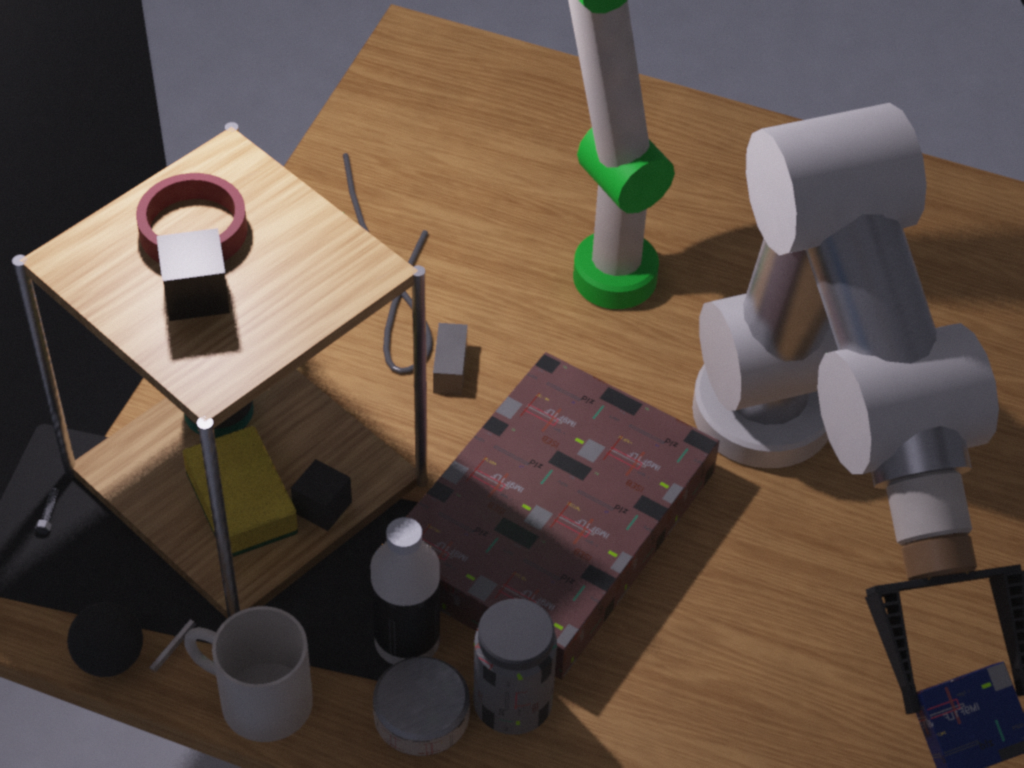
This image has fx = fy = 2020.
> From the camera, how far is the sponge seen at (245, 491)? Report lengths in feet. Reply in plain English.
In this image, the depth of the sponge seen at (245, 491) is roughly 6.2 feet.
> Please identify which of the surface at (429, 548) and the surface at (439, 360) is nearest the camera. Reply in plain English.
Weighing the surface at (429, 548) against the surface at (439, 360) for camera distance, the nearer is the surface at (429, 548).
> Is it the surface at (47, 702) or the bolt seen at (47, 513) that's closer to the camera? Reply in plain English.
Between the bolt seen at (47, 513) and the surface at (47, 702), the nearer to the camera turns out to be the bolt seen at (47, 513).
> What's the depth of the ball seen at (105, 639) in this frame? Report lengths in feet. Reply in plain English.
The z-distance from the camera to the ball seen at (105, 639) is 5.8 feet.
